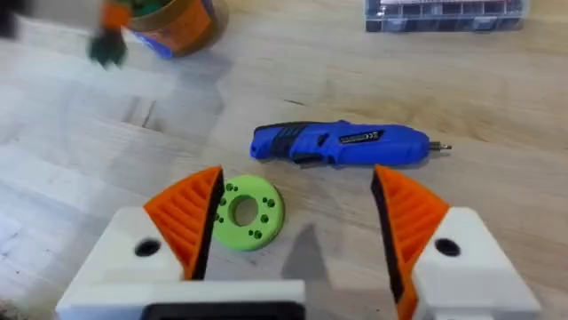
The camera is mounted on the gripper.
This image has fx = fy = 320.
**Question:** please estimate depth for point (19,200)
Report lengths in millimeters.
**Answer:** 475 millimetres

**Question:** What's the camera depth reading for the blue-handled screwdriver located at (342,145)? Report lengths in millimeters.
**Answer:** 364 millimetres

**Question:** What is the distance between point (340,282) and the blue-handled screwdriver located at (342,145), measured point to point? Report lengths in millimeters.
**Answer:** 149 millimetres

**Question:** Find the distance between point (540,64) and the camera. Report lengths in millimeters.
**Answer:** 391 millimetres

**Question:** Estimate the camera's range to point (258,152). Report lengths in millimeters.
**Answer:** 400 millimetres

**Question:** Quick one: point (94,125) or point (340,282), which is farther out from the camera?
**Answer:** point (94,125)

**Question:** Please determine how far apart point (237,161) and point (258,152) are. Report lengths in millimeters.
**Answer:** 41 millimetres

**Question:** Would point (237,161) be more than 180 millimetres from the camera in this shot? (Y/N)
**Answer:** Y

